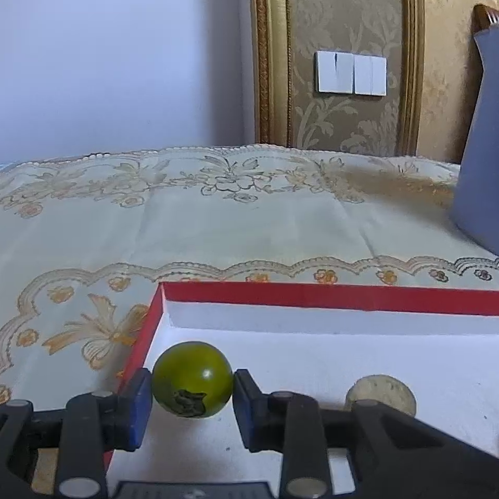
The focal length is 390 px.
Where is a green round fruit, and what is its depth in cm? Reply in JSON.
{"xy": [193, 386], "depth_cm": 13.4}
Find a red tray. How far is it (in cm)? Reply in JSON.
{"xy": [361, 298], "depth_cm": 21.7}
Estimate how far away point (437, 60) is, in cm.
68.1
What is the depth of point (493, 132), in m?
0.263
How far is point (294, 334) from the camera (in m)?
0.231
